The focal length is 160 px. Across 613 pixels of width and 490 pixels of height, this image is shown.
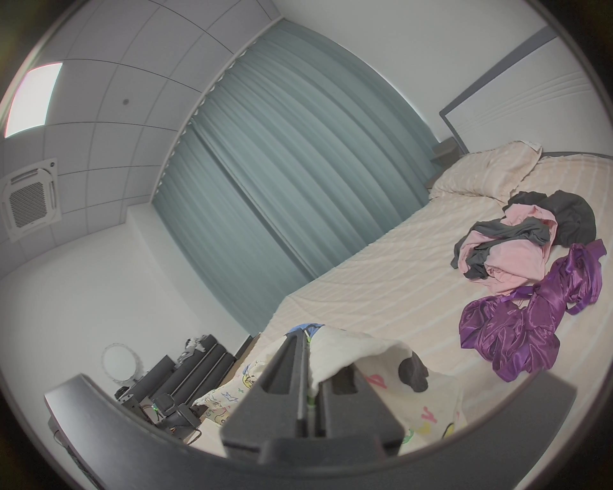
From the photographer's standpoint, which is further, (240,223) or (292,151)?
(240,223)

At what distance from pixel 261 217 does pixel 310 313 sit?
1.139m

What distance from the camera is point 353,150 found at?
1273 millimetres

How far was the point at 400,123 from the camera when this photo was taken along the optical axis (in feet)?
3.624

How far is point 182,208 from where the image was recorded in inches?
79.11

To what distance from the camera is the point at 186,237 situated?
2140mm

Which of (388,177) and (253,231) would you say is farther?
(253,231)

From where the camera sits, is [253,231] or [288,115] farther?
[253,231]

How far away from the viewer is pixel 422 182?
1.261 m

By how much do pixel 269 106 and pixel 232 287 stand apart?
2.210 metres

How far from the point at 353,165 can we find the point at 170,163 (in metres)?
2.549

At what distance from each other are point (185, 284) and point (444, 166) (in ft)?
11.166

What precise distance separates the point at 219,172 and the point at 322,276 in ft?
5.268

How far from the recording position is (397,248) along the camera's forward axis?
817mm

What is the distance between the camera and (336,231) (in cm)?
152.9

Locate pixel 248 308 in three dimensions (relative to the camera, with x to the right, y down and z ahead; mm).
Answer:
(-802, 882, 2164)

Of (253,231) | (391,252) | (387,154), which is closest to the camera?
(391,252)

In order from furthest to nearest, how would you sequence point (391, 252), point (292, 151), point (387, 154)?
point (292, 151) → point (387, 154) → point (391, 252)

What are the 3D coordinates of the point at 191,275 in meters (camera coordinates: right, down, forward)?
(-1.759, 0.463, 2.220)

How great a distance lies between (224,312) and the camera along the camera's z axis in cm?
230.7

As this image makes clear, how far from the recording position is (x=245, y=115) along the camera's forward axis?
1.398 meters

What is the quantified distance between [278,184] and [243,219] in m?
0.567

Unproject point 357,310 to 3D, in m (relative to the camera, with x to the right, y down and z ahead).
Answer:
(0.218, 0.268, 0.643)
